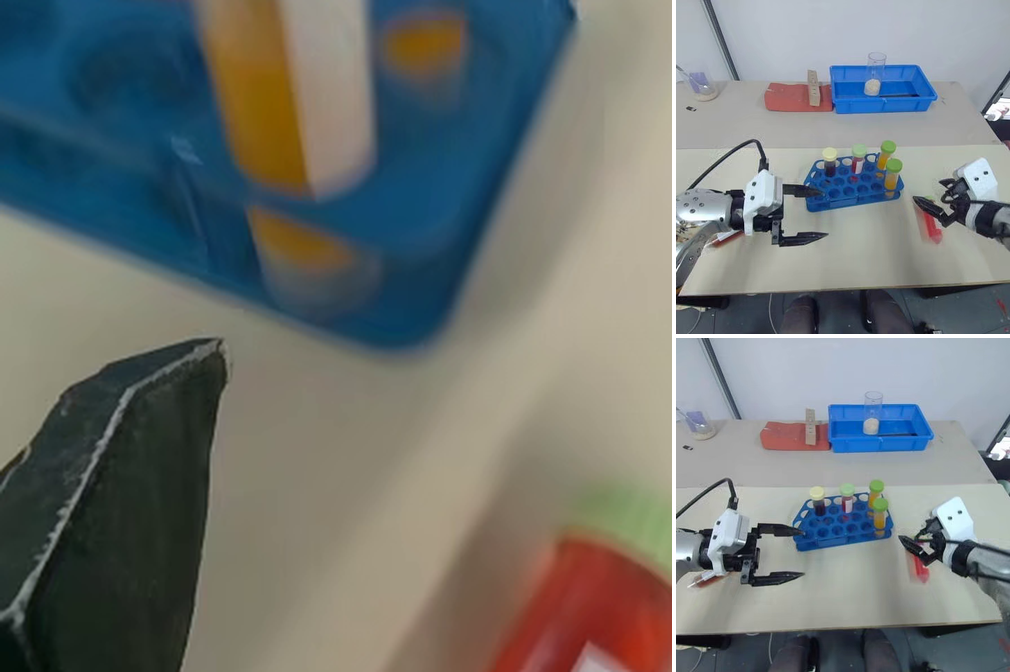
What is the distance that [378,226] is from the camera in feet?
0.552

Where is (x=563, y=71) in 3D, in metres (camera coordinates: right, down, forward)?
(0.064, -0.076, 0.242)

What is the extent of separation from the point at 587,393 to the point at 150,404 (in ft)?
0.454

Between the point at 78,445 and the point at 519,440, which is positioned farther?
the point at 519,440

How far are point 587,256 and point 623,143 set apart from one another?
1.55 inches

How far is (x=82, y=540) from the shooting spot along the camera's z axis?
6.8 centimetres

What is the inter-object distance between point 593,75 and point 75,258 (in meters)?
0.148

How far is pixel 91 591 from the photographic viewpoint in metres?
0.069

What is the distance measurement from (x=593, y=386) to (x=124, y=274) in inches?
4.42

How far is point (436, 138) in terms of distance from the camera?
0.578 ft

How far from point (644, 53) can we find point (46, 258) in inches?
6.80

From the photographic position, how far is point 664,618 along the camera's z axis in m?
0.157

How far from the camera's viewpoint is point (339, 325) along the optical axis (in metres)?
0.205

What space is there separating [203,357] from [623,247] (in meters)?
0.152

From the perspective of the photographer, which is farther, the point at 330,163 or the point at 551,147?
the point at 551,147

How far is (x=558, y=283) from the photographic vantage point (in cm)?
21.3

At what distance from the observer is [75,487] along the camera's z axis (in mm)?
69

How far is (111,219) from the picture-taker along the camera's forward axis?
0.694 feet

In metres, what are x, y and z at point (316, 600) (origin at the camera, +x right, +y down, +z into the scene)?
(-0.003, 0.052, 0.180)

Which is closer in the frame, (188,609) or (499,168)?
(188,609)

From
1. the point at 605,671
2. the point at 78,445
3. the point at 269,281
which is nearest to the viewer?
the point at 78,445

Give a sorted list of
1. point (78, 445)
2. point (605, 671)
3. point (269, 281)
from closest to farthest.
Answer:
1. point (78, 445)
2. point (605, 671)
3. point (269, 281)

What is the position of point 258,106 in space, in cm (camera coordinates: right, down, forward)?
(-1.3, -4.0, 15.3)
